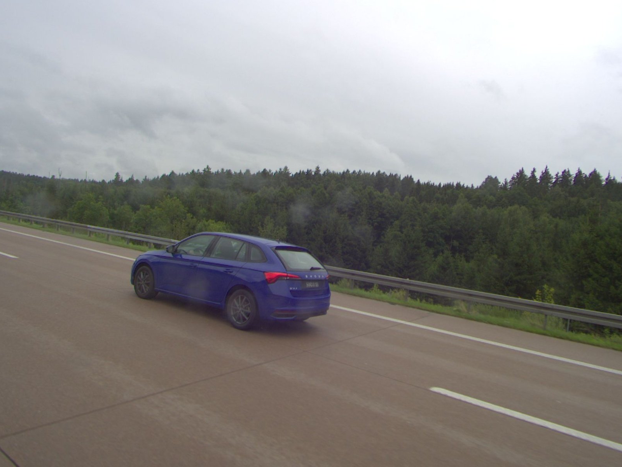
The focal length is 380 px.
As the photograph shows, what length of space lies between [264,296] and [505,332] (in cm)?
658

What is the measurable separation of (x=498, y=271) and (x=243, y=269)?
47208 mm

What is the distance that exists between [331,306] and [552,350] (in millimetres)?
5360

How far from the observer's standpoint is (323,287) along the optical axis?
211 inches

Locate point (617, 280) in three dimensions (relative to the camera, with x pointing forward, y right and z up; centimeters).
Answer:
(3599, 2996, -438)

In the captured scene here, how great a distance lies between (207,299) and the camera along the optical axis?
660 centimetres

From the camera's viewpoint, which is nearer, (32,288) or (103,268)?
(32,288)

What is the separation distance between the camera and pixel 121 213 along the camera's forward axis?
228ft

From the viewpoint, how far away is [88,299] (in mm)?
6990

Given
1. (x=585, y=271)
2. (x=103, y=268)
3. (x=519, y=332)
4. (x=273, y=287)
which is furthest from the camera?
(x=585, y=271)

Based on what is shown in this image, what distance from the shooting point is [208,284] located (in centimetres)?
659

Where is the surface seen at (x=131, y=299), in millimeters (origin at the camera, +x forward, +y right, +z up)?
(7438, -3392, -1204)

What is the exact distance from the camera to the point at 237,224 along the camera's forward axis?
6445 cm

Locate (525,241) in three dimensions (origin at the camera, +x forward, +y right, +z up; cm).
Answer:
(4822, 2770, -104)

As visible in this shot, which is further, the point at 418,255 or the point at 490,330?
the point at 418,255

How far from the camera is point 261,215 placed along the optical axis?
201 ft

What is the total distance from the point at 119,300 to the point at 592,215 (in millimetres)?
48807

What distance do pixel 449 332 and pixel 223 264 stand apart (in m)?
5.03

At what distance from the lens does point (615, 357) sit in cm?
767

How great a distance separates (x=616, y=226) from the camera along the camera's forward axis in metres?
36.4

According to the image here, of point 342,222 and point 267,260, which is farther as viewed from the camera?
point 342,222

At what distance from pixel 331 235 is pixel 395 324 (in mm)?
50247

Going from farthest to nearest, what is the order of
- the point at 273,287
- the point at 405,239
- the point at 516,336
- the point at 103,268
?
1. the point at 405,239
2. the point at 103,268
3. the point at 516,336
4. the point at 273,287
